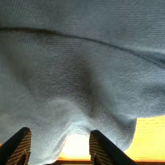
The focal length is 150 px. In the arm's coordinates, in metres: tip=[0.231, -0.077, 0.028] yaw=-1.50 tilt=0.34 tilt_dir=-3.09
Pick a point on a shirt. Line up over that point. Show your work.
Shirt: pixel (51, 68)
Going straight down, the gripper lands at: (60, 89)
Gap right in the picture ≈ -0.007 m
Gap up in the picture ≈ 0.020 m
Picture right, in the arm's axes = (cos(yaw), sin(yaw)) = (cos(-1.50), sin(-1.50)) = (0.071, -0.997)
Picture up, in the arm's axes = (-sin(yaw), cos(yaw)) = (0.997, 0.071)
Move = gap right * picture right + gap up * picture up = -0.007 * (0.071, -0.997) + 0.020 * (0.997, 0.071) = (0.019, 0.008) m
New position = tip + move = (0.231, -0.077) + (0.019, 0.008) = (0.250, -0.069) m
Length of the move = sqrt(0.019^2 + 0.008^2) = 0.021 m
Already lined up (within 0.02 m)? 0.021 >= 0.02, so no
